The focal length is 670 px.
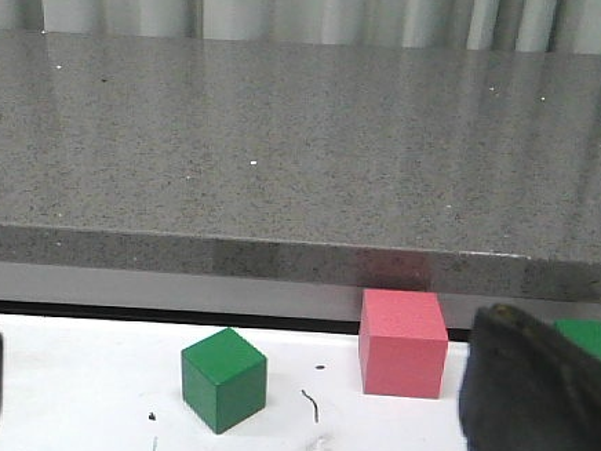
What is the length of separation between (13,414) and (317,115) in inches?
19.31

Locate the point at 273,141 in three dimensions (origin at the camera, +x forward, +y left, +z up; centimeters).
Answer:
(76.0, 3.0, 9.5)

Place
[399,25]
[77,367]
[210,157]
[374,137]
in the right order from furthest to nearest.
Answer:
[399,25]
[374,137]
[210,157]
[77,367]

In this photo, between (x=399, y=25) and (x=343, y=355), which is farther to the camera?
(x=399, y=25)

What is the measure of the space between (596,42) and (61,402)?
994mm

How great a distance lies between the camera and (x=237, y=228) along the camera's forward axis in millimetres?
594

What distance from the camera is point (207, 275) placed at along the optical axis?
0.601 m

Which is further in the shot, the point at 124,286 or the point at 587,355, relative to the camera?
the point at 124,286

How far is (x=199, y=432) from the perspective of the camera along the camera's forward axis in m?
0.518

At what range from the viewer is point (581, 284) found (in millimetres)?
590

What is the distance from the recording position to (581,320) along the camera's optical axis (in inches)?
22.87

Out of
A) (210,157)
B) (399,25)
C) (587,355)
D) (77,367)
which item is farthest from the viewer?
(399,25)

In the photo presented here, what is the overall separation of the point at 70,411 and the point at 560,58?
91.3 cm

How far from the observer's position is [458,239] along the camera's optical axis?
1.960 ft

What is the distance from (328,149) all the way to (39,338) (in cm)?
35.6

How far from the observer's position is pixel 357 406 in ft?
1.809

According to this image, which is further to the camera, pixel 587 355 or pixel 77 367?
pixel 77 367

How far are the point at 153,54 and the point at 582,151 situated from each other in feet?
2.064

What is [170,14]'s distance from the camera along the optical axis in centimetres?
111.3

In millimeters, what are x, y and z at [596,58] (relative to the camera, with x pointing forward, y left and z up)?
(1101, -465, 265)

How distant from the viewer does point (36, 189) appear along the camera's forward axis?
633mm

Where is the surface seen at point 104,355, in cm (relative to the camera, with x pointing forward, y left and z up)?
(58.2, 17.0, -11.2)

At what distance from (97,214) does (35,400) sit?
0.164 m
